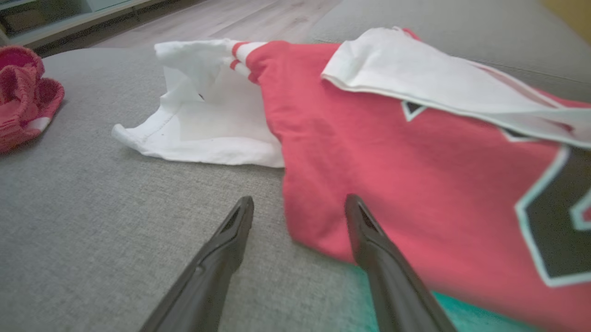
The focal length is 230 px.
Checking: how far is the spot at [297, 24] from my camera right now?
1582 mm.
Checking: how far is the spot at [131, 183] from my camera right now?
129 mm.
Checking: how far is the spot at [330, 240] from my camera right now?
97 mm.
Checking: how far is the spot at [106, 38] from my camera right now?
1578 mm.
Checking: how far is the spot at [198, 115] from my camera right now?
165 mm.
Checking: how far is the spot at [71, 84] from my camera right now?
234 mm.
